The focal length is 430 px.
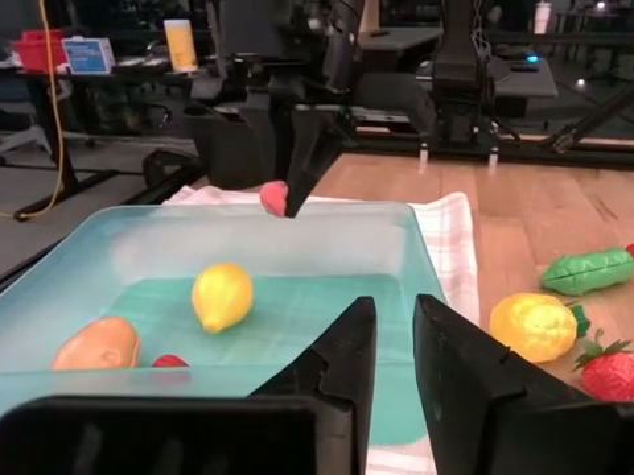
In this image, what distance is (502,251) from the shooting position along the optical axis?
0.405m

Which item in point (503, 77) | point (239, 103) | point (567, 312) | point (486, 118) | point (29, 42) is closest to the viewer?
point (567, 312)

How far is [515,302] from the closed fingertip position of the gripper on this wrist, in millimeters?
202

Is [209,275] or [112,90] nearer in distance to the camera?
[209,275]

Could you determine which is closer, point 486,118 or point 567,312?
point 567,312

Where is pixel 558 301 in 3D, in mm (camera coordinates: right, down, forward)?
(160, 42, 268)

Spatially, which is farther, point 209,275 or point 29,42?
point 29,42

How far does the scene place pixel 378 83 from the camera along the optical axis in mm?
286

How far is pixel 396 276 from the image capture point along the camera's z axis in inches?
14.38

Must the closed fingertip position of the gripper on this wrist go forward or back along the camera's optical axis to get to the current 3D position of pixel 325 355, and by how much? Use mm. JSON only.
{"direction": "back", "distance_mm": 36}

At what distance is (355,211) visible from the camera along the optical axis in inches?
14.04

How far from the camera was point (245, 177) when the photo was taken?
568mm

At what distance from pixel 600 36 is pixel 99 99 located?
12.533ft

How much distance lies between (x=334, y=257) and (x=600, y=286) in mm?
225

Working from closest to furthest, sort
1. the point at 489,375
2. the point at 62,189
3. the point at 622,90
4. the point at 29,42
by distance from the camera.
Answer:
the point at 489,375 < the point at 622,90 < the point at 29,42 < the point at 62,189

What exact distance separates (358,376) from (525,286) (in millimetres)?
334

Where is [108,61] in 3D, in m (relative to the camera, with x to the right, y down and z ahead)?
(-0.908, -0.775, 1.965)

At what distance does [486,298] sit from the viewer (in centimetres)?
33.9

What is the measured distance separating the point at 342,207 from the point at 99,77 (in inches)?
77.55

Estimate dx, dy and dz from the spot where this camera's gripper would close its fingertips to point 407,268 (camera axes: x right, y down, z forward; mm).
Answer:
(52, 5, 228)

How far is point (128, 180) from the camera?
2869 mm

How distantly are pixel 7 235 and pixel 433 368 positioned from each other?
8.731ft

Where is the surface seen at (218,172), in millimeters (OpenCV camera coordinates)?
(-125, -84, 565)

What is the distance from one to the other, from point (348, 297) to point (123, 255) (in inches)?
7.51

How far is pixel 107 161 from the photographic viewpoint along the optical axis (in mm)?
3150

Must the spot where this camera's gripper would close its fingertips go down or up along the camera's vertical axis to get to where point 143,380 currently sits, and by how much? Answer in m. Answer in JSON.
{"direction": "down", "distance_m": 0.043}

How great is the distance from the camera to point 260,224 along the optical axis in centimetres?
37.0
